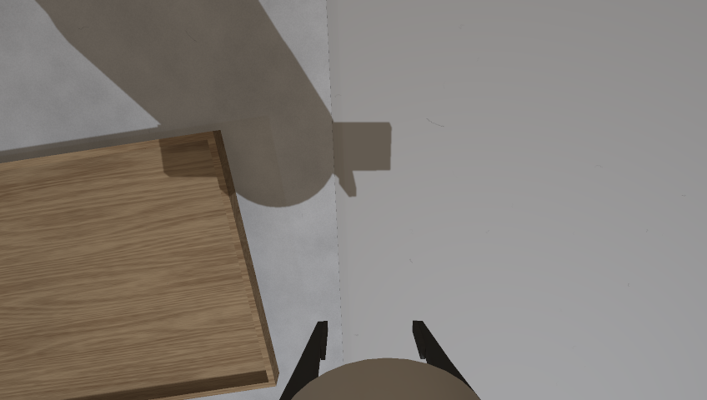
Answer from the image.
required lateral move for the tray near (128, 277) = left
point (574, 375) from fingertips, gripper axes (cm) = right: 17, down: 11 and forward: 9
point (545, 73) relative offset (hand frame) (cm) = right: 11, up: 11 and forward: 9
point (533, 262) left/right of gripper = right
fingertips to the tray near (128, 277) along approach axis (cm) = 8
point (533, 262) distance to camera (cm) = 24
